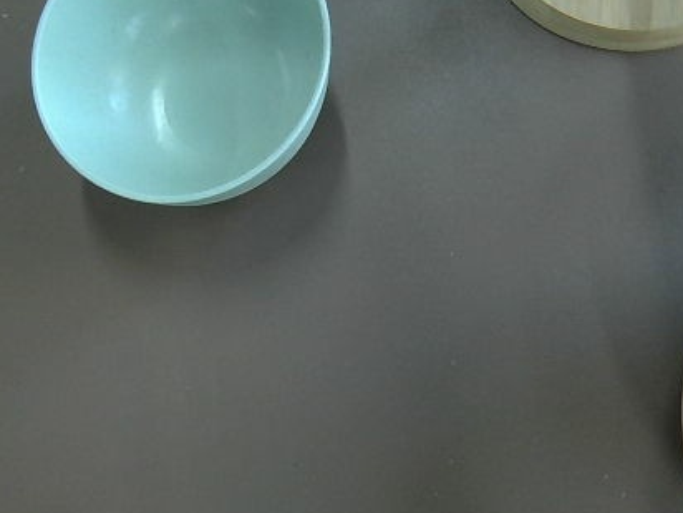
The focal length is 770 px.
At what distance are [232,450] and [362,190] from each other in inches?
5.50

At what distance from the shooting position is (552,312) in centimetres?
34.9

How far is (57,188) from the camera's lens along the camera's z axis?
402 mm

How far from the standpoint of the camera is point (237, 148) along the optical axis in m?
0.38

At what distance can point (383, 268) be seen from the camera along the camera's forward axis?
1.201ft

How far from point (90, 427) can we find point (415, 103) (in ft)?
0.74

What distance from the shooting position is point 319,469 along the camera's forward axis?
1.160 feet

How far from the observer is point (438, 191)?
368 millimetres

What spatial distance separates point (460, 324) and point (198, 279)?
0.13 metres

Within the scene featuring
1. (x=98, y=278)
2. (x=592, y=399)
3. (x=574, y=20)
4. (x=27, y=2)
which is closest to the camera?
(x=592, y=399)

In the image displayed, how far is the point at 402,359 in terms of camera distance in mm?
357

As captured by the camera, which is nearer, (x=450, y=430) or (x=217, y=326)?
(x=450, y=430)

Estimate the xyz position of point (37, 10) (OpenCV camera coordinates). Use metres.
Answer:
(-0.162, -0.131, 0.424)

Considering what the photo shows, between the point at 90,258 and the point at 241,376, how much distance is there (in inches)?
3.93

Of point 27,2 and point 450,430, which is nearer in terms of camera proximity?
point 450,430

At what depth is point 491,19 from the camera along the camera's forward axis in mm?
380

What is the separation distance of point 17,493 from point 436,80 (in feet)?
0.95

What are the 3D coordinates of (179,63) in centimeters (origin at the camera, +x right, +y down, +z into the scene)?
(-8.0, -9.5, 39.0)

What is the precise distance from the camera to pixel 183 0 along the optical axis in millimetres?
384

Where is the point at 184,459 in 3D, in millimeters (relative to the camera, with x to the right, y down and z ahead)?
(-75, 97, 365)

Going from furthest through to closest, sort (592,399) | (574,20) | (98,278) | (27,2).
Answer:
(27,2)
(98,278)
(574,20)
(592,399)

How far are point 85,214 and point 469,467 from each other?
0.751 ft

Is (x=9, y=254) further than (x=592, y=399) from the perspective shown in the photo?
Yes
